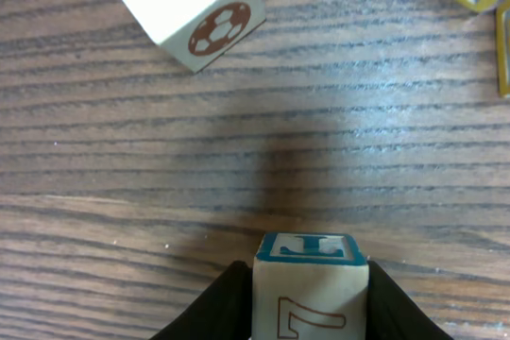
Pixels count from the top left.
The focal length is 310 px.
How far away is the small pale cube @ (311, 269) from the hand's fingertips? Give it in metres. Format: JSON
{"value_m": 0.022}
